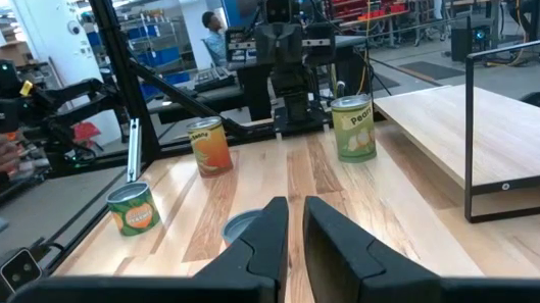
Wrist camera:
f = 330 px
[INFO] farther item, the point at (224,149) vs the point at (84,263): The point at (224,149).
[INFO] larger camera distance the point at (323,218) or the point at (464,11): The point at (464,11).
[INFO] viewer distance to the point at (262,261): 63 mm.
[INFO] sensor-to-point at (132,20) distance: 3984 mm.
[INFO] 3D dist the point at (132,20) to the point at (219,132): 4014 mm.
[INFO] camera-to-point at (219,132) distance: 652 mm.
